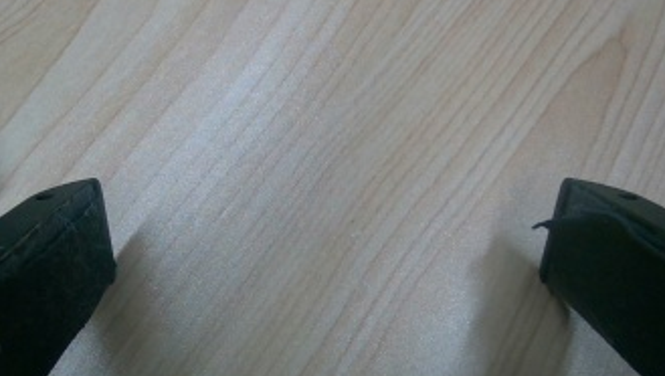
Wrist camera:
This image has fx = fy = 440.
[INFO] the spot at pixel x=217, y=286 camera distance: 4 inches
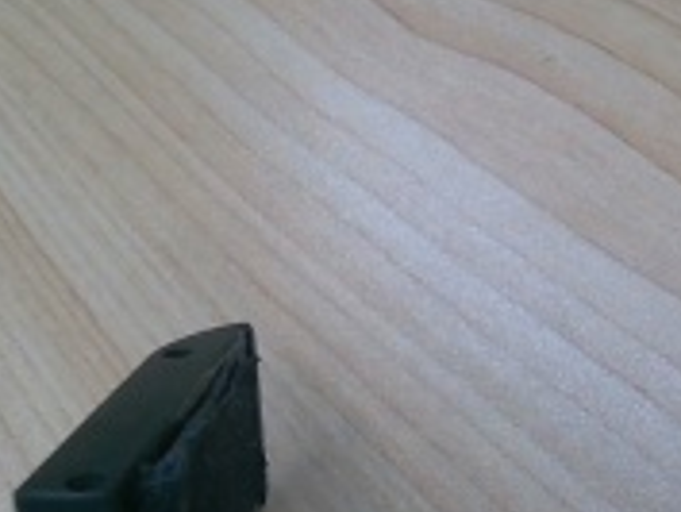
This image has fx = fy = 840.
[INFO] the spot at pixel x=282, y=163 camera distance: 5 inches
